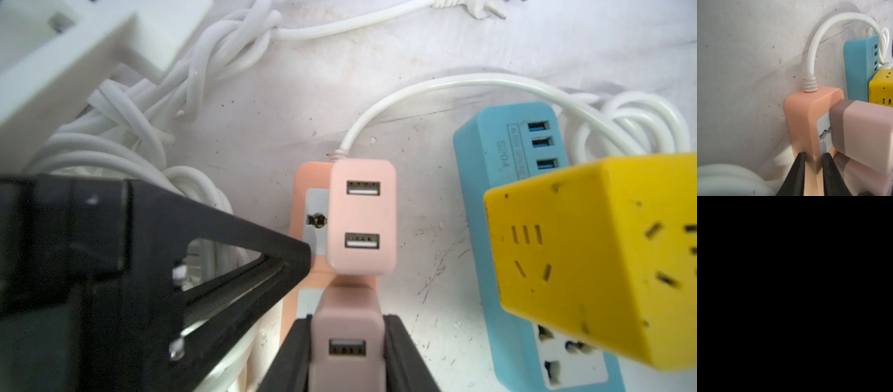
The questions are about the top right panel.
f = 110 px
The distance of the peach power strip at (x=801, y=115) from the spot at (x=797, y=65) is about 0.043 m.
In camera coordinates, the spot at (x=791, y=99) has a depth of 0.092 m.
The range from the camera to the peach power strip at (x=801, y=115) is 0.081 m.
Taking depth into account, the spot at (x=769, y=24) and the spot at (x=783, y=118) are 0.069 m apart.
The spot at (x=732, y=67) is at a depth of 0.073 m.
The direct distance between the spot at (x=791, y=99) and the spot at (x=790, y=181) works out to 0.051 m.
